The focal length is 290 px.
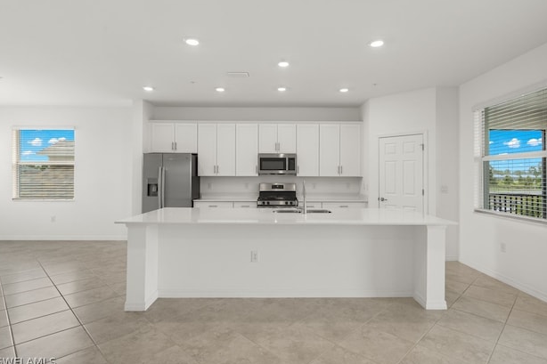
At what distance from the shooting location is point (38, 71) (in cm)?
391

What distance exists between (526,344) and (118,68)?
492 cm

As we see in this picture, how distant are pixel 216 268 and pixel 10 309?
1899 mm

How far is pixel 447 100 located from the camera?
14.3 feet

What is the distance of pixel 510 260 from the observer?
3.41m

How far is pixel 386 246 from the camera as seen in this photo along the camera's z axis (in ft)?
9.89

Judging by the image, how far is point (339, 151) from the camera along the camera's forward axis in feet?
18.0

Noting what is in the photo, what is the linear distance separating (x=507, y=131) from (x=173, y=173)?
4.89 meters

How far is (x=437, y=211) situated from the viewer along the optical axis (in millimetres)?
4370

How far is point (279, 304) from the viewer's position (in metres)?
2.82

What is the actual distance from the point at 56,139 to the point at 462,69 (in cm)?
712

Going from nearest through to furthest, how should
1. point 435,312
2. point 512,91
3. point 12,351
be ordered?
point 12,351 → point 435,312 → point 512,91

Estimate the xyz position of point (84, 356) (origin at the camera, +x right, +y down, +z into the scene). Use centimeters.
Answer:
(-128, 118, 202)

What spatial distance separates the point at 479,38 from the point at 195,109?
457 cm

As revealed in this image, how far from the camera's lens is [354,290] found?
3.01 meters

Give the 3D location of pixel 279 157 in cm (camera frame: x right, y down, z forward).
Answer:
(11, -46, 540)

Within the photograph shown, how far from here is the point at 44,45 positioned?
311 cm

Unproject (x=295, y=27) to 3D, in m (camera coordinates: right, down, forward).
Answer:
(0.20, -1.40, 2.65)

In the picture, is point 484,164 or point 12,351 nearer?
point 12,351

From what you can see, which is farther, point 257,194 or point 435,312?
point 257,194

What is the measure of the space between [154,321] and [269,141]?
12.0 feet

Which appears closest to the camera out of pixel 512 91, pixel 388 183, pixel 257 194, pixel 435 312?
pixel 435 312

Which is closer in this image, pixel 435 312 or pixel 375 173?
pixel 435 312
